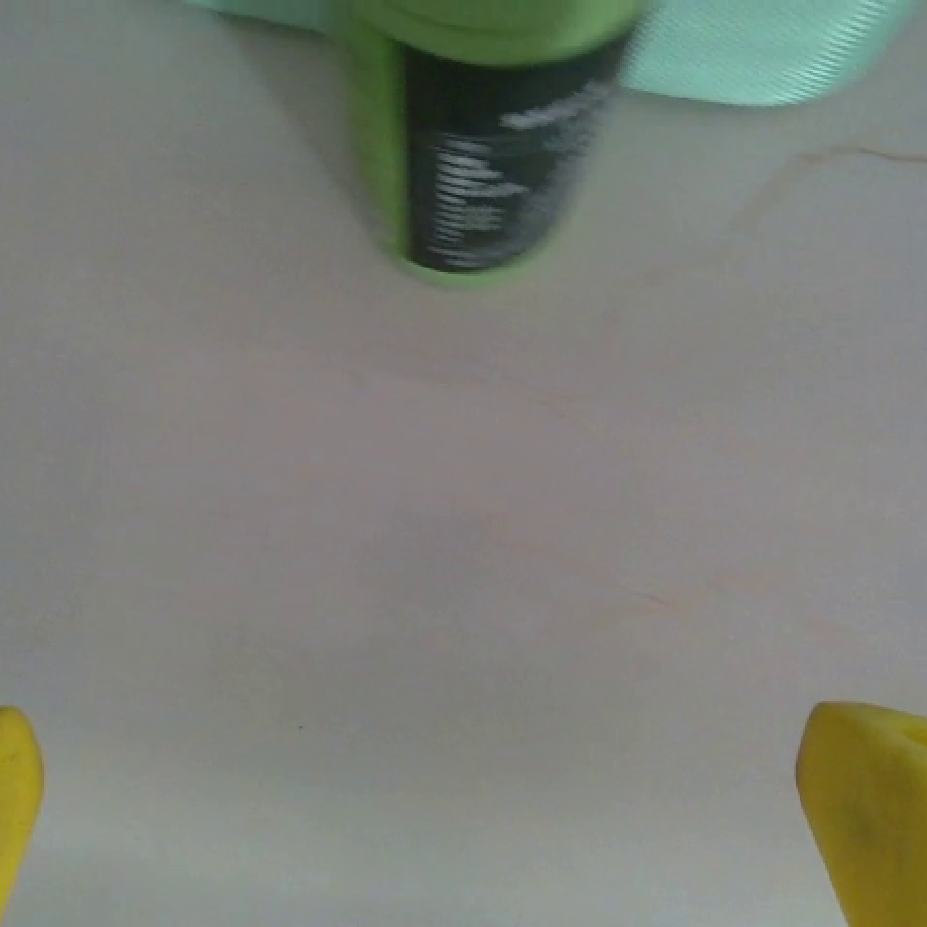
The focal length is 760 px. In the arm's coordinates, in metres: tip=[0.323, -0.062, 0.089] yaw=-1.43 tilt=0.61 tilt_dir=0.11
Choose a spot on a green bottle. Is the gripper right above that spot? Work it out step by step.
Green bottle: at (491, 136)
Where the gripper would land: (411, 678)
Error right in the picture ≈ 0.013 m
Error up in the picture ≈ 0.084 m
Picture right, in the arm's axes = (cos(yaw), sin(yaw)) = (cos(-1.43), sin(-1.43)) = (0.140, -0.990)
Picture up, in the arm's axes = (-sin(yaw), cos(yaw)) = (0.990, 0.140)
Move = error right · picture right + error up · picture up = 0.013 · (0.140, -0.990) + 0.084 · (0.990, 0.140) = (0.085, -0.001) m
Goal = tip + move = (0.323, -0.062) + (0.085, -0.001) = (0.408, -0.063) m
Distance to move = √(0.085² + (-0.001)²) = 0.085 m
Lined up (within 0.02 m)? 0.085 ≥ 0.02, so no
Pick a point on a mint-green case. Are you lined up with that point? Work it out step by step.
Mint-green case: at (750, 49)
Where the gripper would land: (411, 678)
Error right in the picture ≈ 0.073 m
Error up in the picture ≈ 0.128 m
Picture right, in the arm's axes = (cos(yaw), sin(yaw)) = (cos(-1.43), sin(-1.43)) = (0.140, -0.990)
Picture up, in the arm's axes = (-sin(yaw), cos(yaw)) = (0.990, 0.140)
Move = error right · picture right + error up · picture up = 0.073 · (0.140, -0.990) + 0.128 · (0.990, 0.140) = (0.137, -0.054) m
Goal = tip + move = (0.323, -0.062) + (0.137, -0.054) = (0.460, -0.116) m
Distance to move = √(0.137² + (-0.054)²) = 0.147 m
Lined up (within 0.02 m)? 0.147 ≥ 0.02, so no
